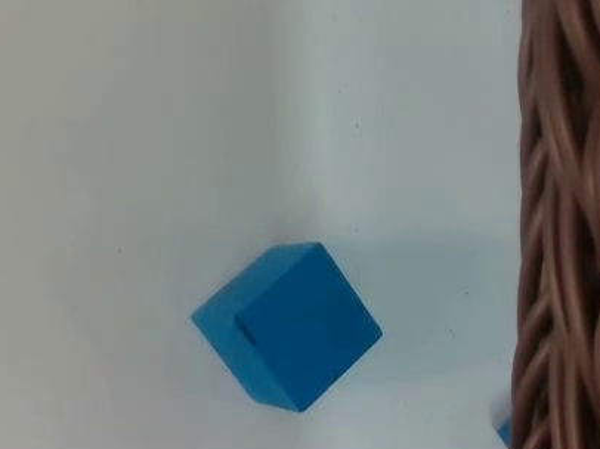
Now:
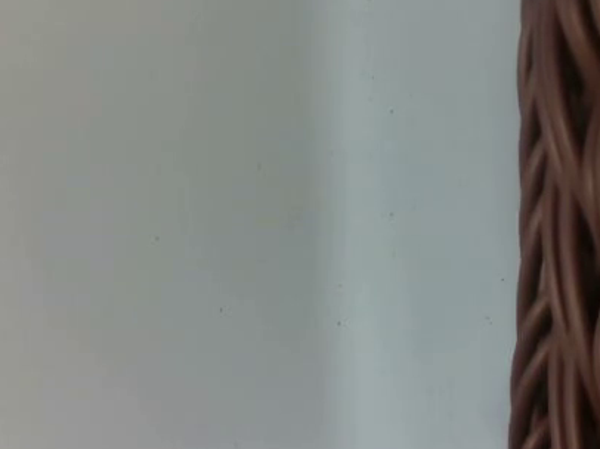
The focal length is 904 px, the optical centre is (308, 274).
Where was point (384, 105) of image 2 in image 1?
[350, 119]
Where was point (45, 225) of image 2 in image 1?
[7, 236]
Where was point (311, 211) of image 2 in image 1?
[277, 224]
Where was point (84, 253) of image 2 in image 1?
[47, 265]
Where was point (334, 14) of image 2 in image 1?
[301, 28]
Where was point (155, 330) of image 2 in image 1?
[119, 342]
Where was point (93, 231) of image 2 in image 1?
[57, 242]
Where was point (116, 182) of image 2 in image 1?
[80, 193]
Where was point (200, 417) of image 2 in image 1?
[164, 430]
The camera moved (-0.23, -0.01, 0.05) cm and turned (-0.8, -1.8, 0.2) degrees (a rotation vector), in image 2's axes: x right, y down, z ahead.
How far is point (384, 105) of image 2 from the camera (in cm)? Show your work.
In image 1: (350, 119)
Lens distortion: small
Corrected for the turn = (350, 119) rotated by (0.8, 1.8, -0.2) degrees = (378, 105)
Disparity in x = 378 - 384 = -6 px, too small to triangulate
Estimated depth ≈ 42.2 cm
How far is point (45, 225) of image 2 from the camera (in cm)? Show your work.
In image 1: (7, 236)
Lens distortion: small
Corrected for the turn = (7, 236) rotated by (0.8, 1.8, -0.2) degrees = (38, 225)
Disparity in x = 38 - 45 = -7 px, too small to triangulate
Estimated depth ≈ 35.4 cm
